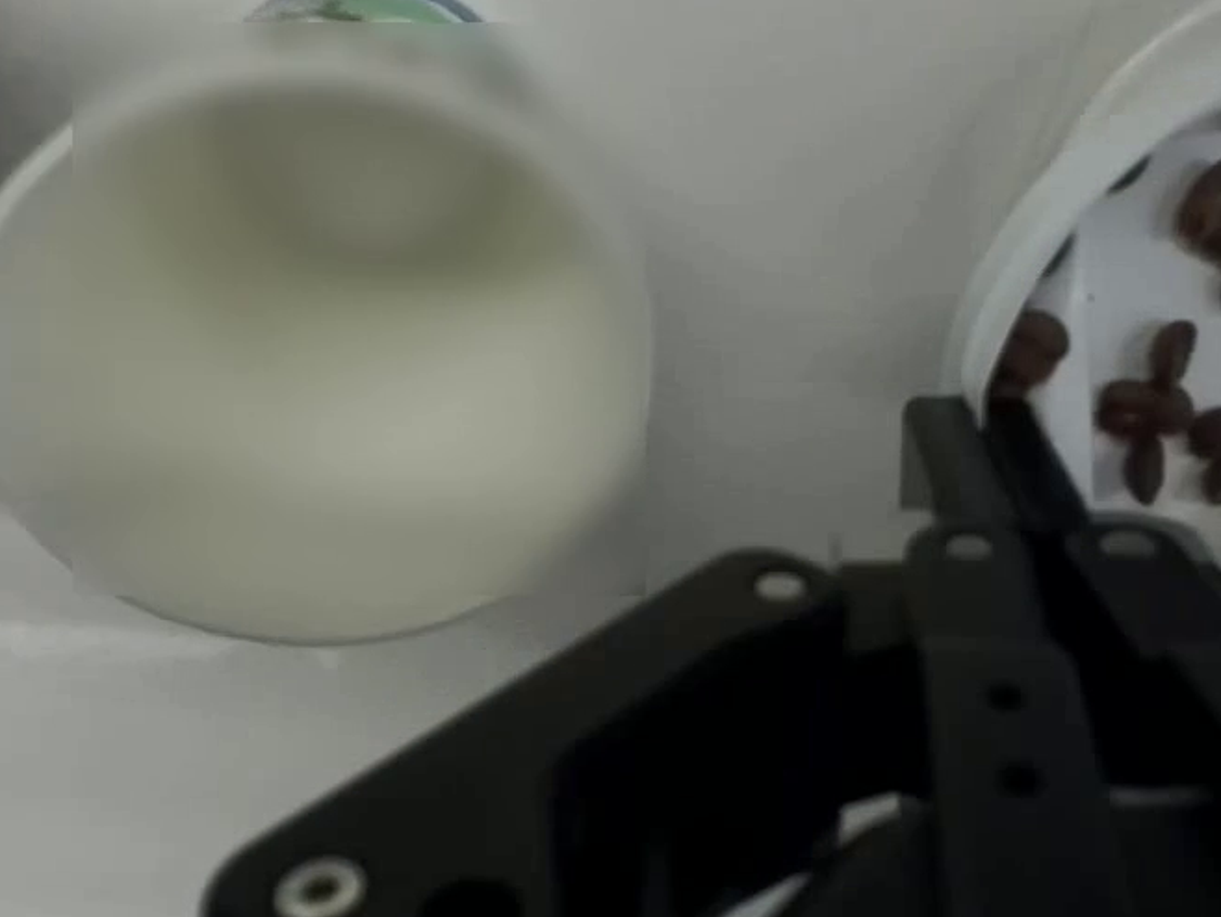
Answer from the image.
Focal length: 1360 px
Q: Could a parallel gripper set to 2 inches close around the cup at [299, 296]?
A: No
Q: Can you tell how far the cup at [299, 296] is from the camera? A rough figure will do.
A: Approximately 27 centimetres
